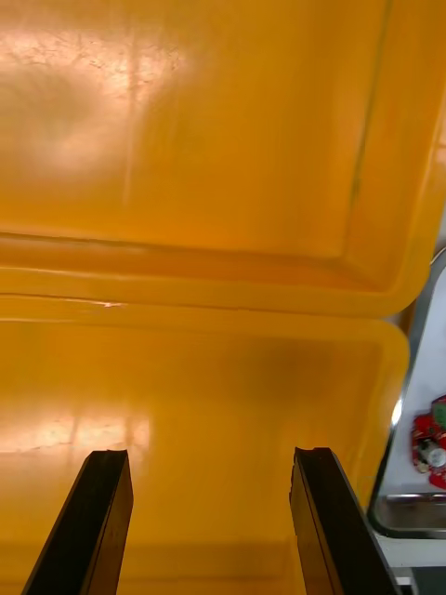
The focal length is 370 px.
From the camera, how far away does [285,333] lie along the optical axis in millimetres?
203

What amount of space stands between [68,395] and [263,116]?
0.789ft

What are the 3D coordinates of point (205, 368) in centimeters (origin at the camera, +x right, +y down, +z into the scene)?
(-0.6, 6.1, 27.7)

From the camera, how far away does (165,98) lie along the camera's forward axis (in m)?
0.224

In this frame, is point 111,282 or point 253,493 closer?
point 111,282

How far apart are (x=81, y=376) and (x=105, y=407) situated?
1.22 inches

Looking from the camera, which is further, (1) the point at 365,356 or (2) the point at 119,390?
(2) the point at 119,390

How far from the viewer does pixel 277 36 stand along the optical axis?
220 mm

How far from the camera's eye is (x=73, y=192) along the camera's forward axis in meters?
0.235

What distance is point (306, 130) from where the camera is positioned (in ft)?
0.776

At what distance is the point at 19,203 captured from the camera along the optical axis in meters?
0.234

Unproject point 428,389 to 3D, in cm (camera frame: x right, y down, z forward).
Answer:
(17.6, 8.3, 29.7)

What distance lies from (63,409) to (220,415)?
0.121 m

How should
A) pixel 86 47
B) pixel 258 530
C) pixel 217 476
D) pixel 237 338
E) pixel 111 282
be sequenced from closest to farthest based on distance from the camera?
1. pixel 111 282
2. pixel 86 47
3. pixel 237 338
4. pixel 217 476
5. pixel 258 530

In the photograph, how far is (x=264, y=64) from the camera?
0.224 m

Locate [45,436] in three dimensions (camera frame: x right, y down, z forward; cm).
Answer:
(-13.0, 11.5, 28.1)

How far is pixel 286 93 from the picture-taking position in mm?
229

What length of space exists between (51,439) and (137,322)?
0.158 metres

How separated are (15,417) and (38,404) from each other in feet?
0.071

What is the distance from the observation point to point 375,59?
228 millimetres

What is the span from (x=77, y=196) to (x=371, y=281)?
192 mm

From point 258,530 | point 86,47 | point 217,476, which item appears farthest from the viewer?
point 258,530

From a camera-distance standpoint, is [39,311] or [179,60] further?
[179,60]
